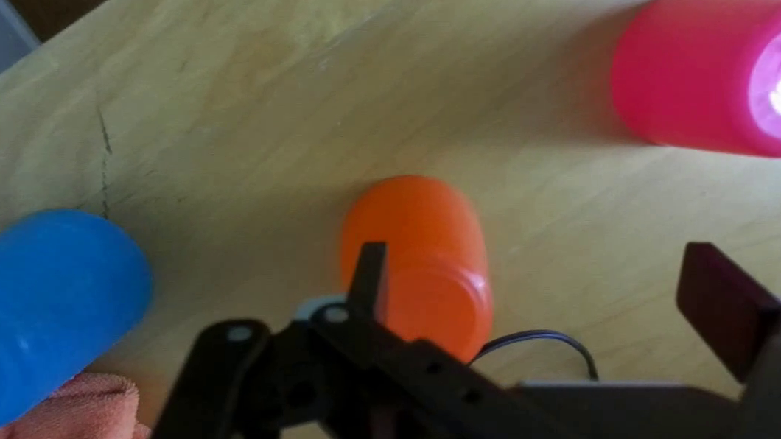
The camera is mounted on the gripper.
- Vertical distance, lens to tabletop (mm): 269
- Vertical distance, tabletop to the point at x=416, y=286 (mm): 85
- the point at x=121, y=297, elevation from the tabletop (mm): 27
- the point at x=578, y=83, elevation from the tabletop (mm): 0
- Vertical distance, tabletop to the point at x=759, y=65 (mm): 86
